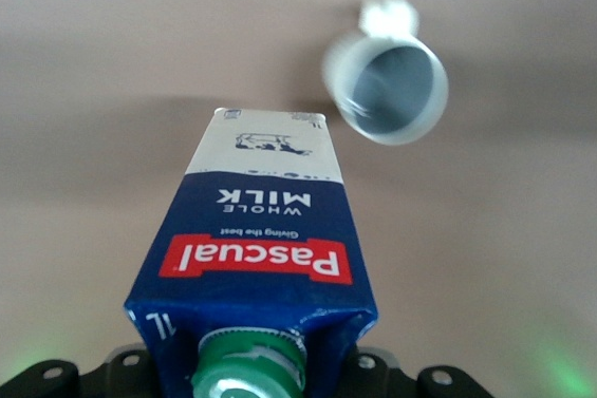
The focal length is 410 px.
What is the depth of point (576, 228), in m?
0.51
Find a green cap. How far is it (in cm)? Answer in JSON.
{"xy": [250, 375], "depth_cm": 9.9}
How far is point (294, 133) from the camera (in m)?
0.22
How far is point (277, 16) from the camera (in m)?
0.39
